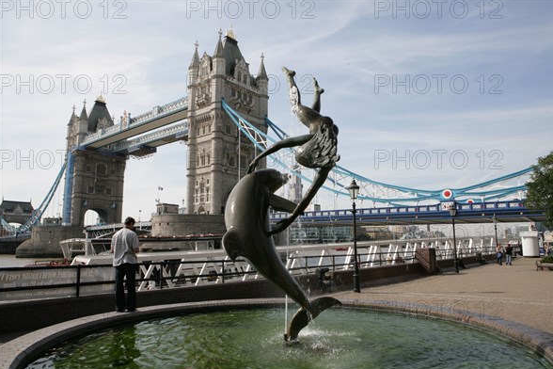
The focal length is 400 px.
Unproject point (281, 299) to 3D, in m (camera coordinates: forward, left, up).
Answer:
(7.19, -0.09, -2.06)

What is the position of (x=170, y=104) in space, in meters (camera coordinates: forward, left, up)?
(63.82, 16.74, 12.58)

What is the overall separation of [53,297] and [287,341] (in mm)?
4140

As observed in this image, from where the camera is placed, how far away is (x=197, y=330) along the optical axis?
18.0ft

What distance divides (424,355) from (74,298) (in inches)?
216

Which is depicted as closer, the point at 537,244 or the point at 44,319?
the point at 44,319

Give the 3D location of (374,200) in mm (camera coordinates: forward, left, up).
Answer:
(55340, -13511, -2253)

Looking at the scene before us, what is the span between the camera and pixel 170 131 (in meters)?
64.8

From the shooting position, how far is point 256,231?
4477 mm

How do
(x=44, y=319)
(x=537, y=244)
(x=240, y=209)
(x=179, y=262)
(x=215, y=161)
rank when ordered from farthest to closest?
(x=215, y=161) → (x=537, y=244) → (x=179, y=262) → (x=44, y=319) → (x=240, y=209)

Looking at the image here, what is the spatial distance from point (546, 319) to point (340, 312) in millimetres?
3630

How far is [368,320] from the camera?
20.5 feet

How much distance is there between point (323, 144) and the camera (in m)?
4.31

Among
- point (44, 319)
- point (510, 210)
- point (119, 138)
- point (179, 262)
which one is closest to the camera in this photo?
point (44, 319)

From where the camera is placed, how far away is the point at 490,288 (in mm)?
11902

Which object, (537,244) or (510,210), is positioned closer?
(537,244)

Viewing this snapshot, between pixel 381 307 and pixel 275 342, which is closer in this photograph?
pixel 275 342

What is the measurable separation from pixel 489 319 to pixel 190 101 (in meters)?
56.9

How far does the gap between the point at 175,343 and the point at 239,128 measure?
5125cm

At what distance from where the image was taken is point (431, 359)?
14.1 feet

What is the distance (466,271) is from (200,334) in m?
16.3

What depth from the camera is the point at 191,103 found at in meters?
58.3

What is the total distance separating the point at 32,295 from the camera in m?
6.41
